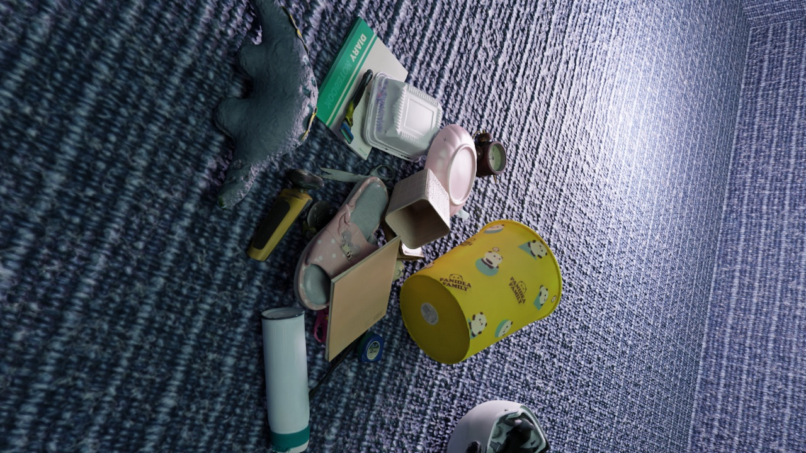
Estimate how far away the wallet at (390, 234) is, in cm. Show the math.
Edge pixels: (381, 223), (423, 258)
True span across the line of sight ≈ 10.2 cm
Span in pixels = sqrt((423 - 381)^2 + (258 - 223)^2) = 55 px
Focal length ≈ 580 px
Distance = focal length * true span / span in pixels = 580 * 10.2 / 55 = 107.6 cm
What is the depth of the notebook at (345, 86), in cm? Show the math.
Edge pixels: (359, 17), (366, 158)
True span across the line of sight ≈ 25.3 cm
Span in pixels = sqrt((366 - 359)^2 + (158 - 17)^2) = 141 px
Distance = focal length * true span / span in pixels = 580 * 25.3 / 141 = 104.1 cm
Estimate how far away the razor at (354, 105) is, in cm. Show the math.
Edge pixels: (369, 69), (346, 142)
True span across the line of sight ≈ 13.3 cm
Span in pixels = sqrt((369 - 346)^2 + (142 - 69)^2) = 77 px
Distance = focal length * true span / span in pixels = 580 * 13.3 / 77 = 100.2 cm
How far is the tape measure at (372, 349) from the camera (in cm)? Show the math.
Edge pixels: (369, 331), (369, 362)
True span across the line of sight ≈ 5.7 cm
Span in pixels = 362 - 331 = 31 px
Distance = focal length * true span / span in pixels = 580 * 5.7 / 31 = 106.6 cm
